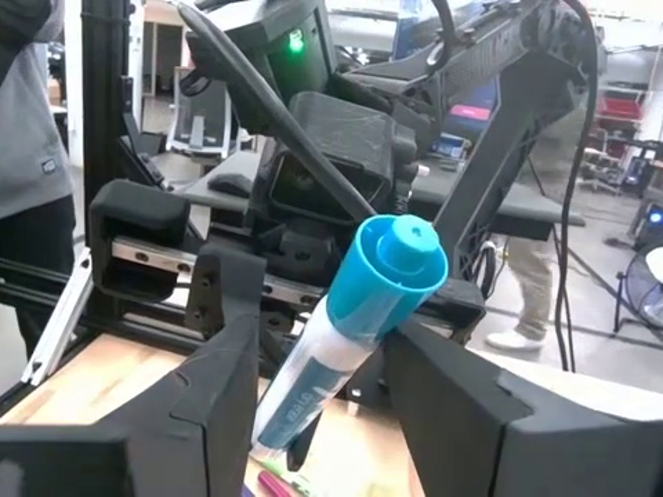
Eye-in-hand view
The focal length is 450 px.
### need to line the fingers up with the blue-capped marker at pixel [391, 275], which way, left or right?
Right.

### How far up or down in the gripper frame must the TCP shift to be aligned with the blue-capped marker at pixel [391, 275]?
Up: 2.3cm.

